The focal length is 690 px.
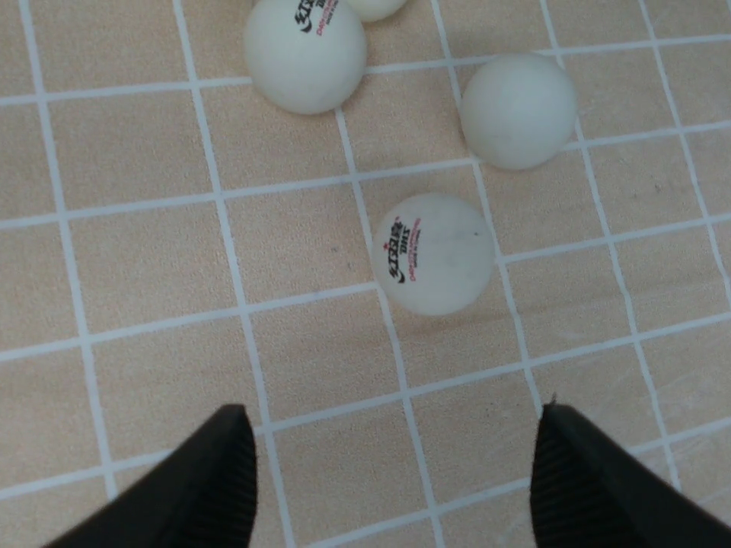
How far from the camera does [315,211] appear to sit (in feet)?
0.769

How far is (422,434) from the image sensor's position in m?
0.228

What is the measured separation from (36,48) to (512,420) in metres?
0.198

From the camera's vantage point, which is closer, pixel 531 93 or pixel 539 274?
pixel 531 93

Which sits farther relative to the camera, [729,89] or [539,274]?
[729,89]

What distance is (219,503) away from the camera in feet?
0.309

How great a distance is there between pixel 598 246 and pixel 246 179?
0.134 m

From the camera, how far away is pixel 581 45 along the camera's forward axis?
0.278 metres

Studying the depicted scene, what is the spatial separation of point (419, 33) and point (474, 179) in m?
0.059

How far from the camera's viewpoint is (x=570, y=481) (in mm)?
97

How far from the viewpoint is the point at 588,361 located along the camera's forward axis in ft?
0.819

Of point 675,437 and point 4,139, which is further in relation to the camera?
point 675,437

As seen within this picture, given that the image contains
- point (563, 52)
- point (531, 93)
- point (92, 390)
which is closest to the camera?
point (92, 390)

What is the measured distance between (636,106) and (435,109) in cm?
8.8

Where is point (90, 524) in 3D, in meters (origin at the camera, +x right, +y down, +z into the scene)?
(-0.031, 0.029, 0.079)

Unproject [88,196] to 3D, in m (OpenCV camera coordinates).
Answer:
(-0.085, -0.024, 0.216)

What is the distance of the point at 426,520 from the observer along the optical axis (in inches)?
8.74

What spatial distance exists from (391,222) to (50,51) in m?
0.121

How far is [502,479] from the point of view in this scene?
9.12 inches

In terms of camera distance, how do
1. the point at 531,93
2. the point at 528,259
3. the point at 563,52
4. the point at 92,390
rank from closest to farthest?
1. the point at 92,390
2. the point at 531,93
3. the point at 528,259
4. the point at 563,52

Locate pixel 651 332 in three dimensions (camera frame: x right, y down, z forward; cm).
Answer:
(10.9, 2.2, 25.9)

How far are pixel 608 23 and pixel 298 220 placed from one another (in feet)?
0.520

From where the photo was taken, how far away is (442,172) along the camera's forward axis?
0.821ft
